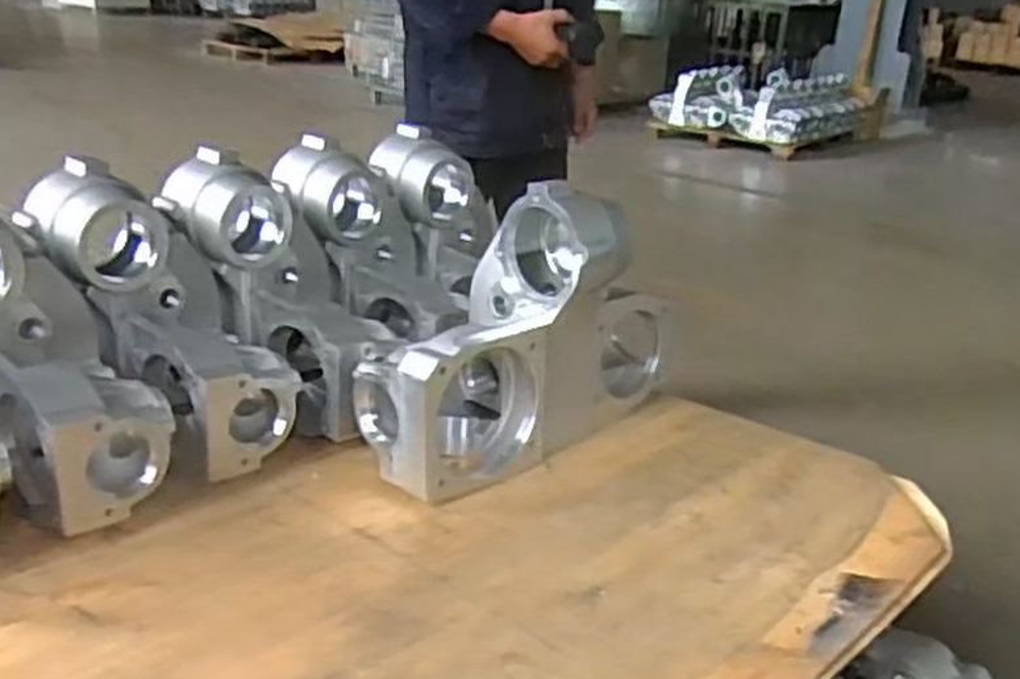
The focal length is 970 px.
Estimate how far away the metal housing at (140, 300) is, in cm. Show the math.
Endpoints: (43, 177), (267, 458)
True size: about 41.7 cm
Size in the image = sqrt((267 - 43)^2 + (458 - 177)^2) = 359 px
Depth = focal length * true size / size in the image = 970 * 41.7 / 359 = 112.7 cm
